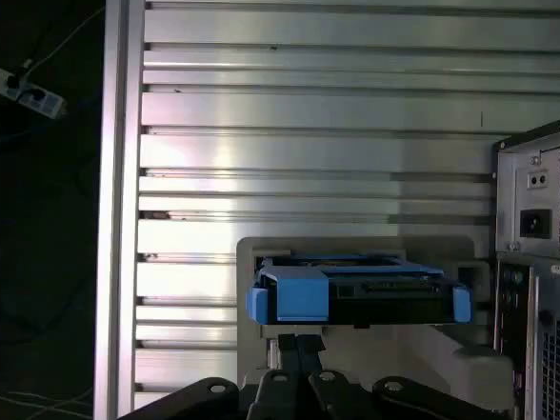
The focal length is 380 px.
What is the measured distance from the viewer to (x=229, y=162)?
0.355 meters

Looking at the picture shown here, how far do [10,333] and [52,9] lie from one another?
103.1 cm

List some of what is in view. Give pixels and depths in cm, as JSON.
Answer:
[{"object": "disk", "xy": [356, 293], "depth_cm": 19.7}]

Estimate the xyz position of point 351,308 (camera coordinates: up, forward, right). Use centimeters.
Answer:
(-5.1, 19.6, 3.7)

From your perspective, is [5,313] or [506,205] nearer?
[506,205]

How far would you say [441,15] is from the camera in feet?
1.192

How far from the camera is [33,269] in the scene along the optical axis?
3.745 feet

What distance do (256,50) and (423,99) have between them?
16.5 centimetres

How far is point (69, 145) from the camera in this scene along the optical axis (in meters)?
1.157

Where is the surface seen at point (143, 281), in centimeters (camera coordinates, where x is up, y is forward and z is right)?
(-6.6, 34.9, -12.7)

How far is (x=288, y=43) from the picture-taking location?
0.359 meters

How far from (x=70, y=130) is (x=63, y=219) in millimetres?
280

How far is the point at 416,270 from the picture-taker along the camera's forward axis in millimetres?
231

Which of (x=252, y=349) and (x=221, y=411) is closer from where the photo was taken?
(x=221, y=411)

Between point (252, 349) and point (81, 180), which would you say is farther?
point (81, 180)

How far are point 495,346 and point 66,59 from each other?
52.92 inches

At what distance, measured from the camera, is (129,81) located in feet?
1.156

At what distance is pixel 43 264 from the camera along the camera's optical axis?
3.750ft
